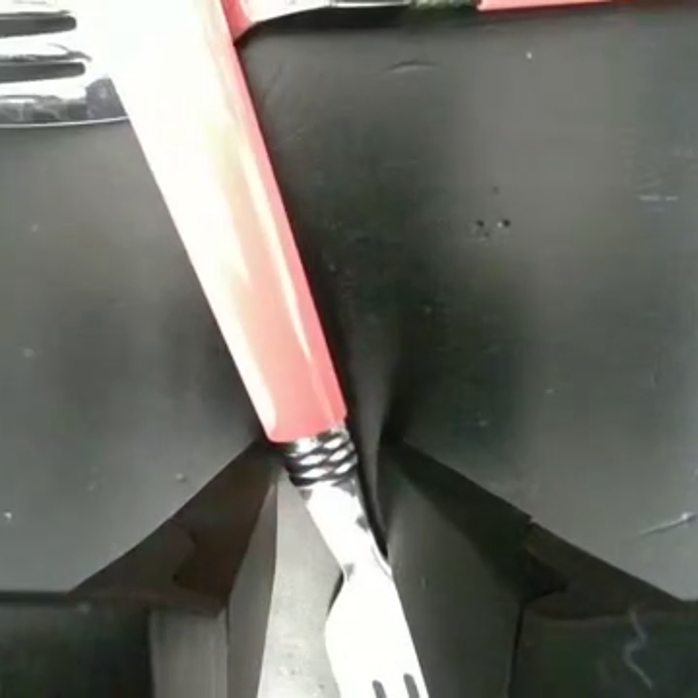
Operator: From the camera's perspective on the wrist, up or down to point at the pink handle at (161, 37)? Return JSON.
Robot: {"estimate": "up"}
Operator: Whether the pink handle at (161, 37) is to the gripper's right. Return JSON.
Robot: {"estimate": false}
